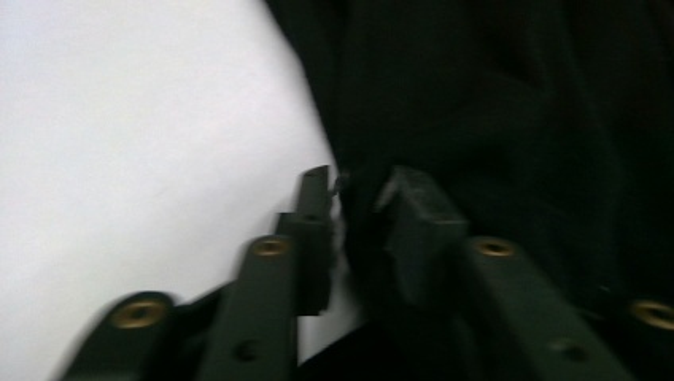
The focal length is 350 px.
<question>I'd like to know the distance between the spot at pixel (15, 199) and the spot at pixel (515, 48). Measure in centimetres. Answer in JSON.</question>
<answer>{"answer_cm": 19.9}</answer>
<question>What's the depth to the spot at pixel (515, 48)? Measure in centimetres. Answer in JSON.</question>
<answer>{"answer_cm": 14.6}</answer>
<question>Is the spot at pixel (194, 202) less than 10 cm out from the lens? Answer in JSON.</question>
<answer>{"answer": false}</answer>
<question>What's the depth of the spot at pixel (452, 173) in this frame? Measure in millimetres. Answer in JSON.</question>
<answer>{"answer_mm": 124}</answer>
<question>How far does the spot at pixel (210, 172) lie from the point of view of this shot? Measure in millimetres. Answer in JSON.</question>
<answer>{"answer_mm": 128}</answer>
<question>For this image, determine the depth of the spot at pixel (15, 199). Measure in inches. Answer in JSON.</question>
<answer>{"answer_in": 4.6}</answer>
